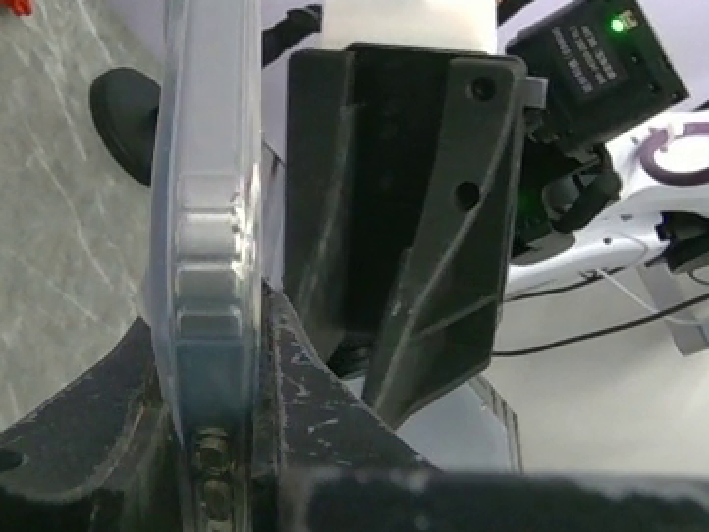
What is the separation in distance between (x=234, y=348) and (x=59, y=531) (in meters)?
0.04

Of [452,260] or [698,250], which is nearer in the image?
[452,260]

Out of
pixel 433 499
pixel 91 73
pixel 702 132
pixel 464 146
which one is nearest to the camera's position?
pixel 433 499

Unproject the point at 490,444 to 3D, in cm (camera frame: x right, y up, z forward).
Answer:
(16.1, -21.5, 107.1)

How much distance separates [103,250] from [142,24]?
0.901 ft

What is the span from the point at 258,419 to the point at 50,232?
495 millimetres

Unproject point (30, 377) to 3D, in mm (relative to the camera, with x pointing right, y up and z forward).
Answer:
(-190, -65, 484)

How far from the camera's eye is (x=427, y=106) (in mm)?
275

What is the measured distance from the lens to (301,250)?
0.25 metres

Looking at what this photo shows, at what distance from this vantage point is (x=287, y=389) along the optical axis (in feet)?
0.32

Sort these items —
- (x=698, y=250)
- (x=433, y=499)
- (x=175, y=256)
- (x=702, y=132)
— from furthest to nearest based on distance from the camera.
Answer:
(x=698, y=250)
(x=702, y=132)
(x=175, y=256)
(x=433, y=499)

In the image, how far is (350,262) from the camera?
28.7cm

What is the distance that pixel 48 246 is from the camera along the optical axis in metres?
0.54

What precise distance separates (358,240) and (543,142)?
10.7 centimetres

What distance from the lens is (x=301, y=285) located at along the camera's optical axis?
24.9cm

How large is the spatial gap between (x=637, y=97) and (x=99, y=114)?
17.30 inches

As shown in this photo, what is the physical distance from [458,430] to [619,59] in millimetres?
733

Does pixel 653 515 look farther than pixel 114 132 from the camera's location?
No

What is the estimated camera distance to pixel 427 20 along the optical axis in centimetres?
27.9

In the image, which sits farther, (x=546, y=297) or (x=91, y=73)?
(x=546, y=297)

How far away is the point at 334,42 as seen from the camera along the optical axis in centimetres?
28.4

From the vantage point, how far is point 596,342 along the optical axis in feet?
4.16

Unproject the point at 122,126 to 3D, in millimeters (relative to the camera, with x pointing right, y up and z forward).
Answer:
(-183, 110, 648)
